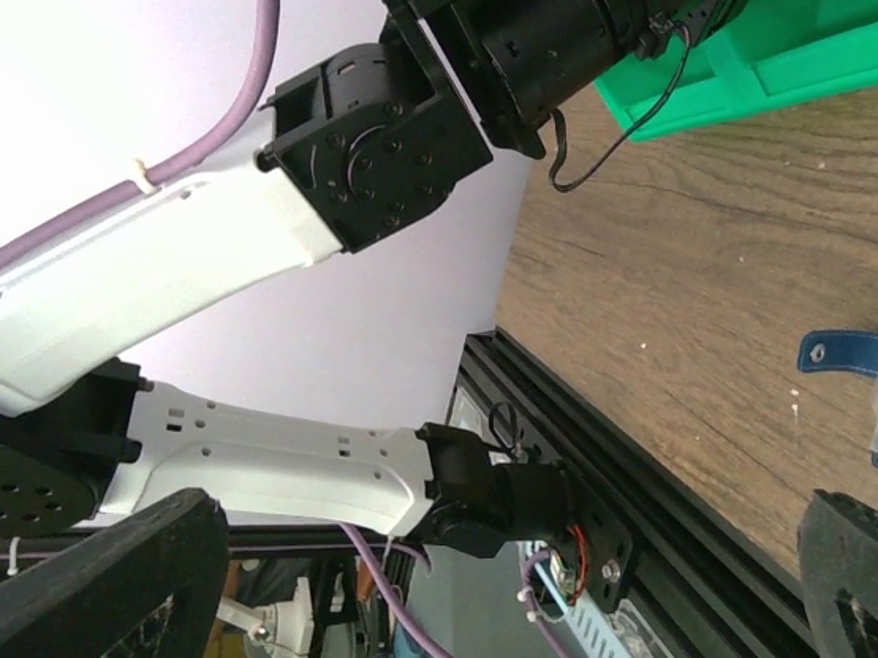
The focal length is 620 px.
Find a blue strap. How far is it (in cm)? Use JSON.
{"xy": [828, 351], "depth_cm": 30.6}
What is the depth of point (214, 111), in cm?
61.5
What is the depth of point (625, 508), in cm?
45.9
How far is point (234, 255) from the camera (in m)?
0.26
